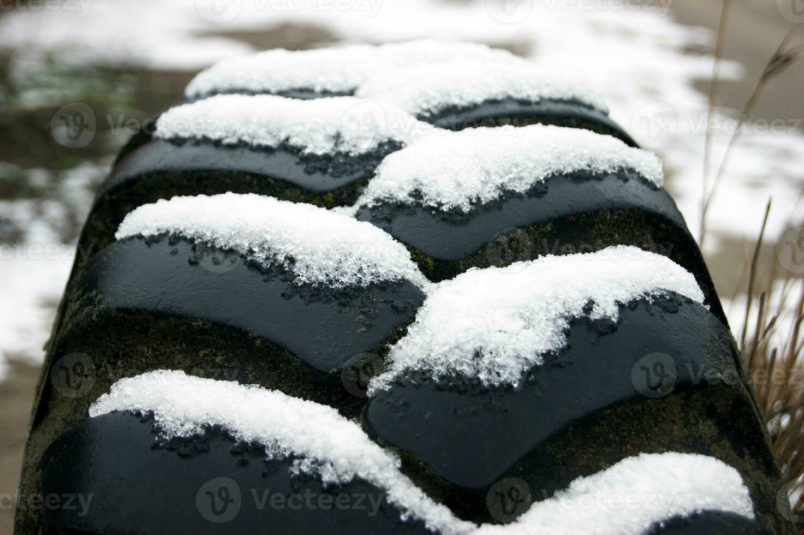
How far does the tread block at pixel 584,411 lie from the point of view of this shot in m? 0.433 m
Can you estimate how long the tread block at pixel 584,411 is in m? 0.155 m
